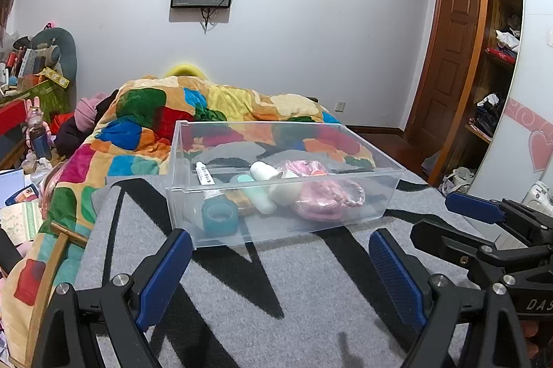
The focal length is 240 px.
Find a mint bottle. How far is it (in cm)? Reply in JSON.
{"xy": [260, 197], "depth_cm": 19.8}
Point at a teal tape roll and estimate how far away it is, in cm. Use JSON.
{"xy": [220, 216], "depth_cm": 19.4}
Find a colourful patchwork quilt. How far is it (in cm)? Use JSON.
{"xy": [146, 118], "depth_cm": 59.6}
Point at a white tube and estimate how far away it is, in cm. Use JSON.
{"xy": [205, 175], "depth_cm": 29.7}
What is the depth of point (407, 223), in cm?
28.0
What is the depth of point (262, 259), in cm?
21.0
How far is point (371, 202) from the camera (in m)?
0.261
